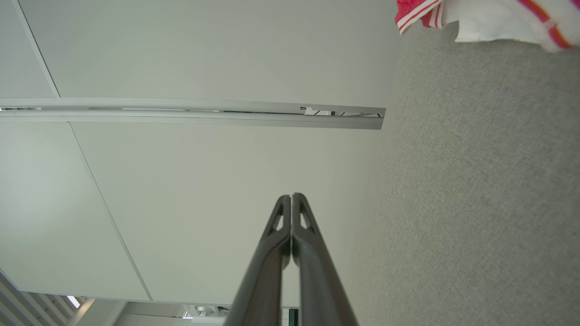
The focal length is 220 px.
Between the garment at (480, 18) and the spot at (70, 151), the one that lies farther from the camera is the spot at (70, 151).
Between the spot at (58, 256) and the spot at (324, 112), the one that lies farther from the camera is the spot at (58, 256).
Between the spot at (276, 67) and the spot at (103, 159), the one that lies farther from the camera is the spot at (103, 159).
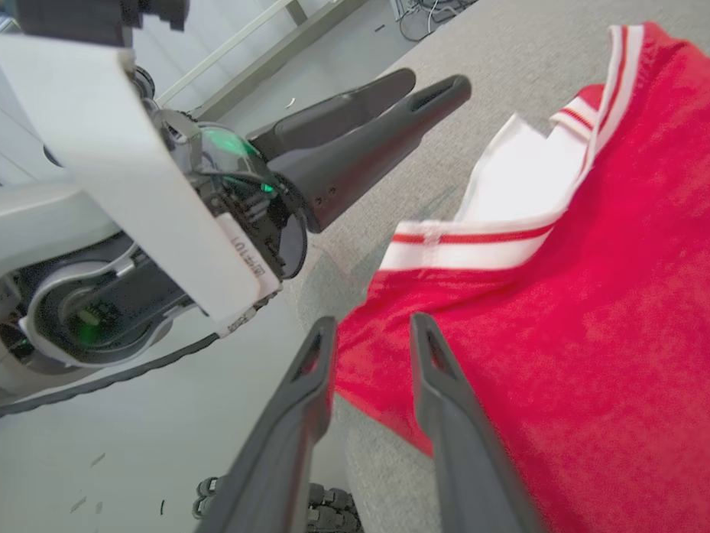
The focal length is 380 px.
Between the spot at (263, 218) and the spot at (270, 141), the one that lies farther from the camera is the spot at (270, 141).
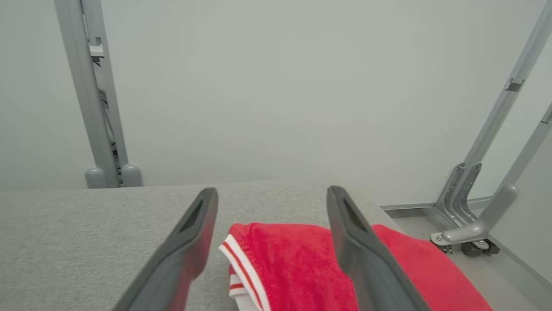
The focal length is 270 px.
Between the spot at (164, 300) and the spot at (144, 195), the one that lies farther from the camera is the spot at (144, 195).
